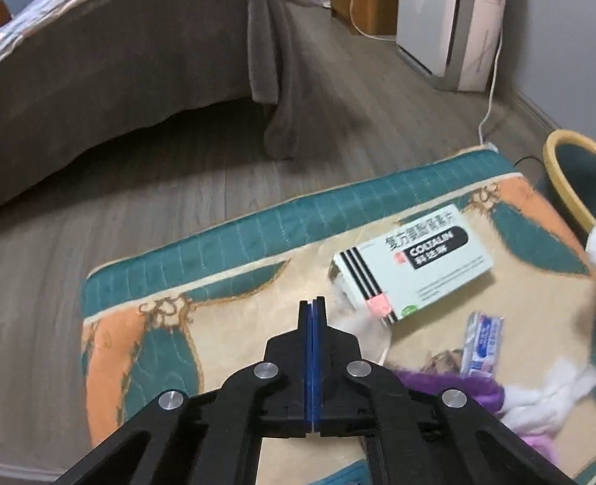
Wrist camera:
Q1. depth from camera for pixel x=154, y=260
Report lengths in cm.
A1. 26.0 cm.

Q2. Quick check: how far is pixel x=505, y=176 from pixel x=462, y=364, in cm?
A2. 22.5 cm.

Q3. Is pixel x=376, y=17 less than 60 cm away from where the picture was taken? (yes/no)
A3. No.

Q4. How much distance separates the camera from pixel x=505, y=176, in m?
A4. 0.288 m.

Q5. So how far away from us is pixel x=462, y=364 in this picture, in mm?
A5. 194 mm.

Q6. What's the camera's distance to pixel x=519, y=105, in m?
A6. 0.760 m.

